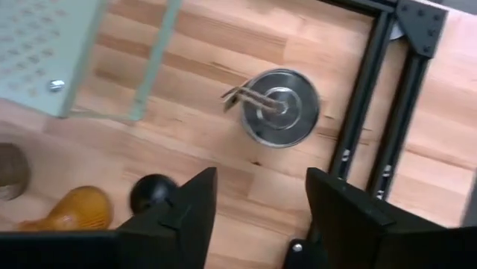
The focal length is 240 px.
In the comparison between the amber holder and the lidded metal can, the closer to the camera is the lidded metal can.
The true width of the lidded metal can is 77 mm.
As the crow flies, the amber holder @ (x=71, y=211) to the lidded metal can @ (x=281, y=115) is 269 mm.
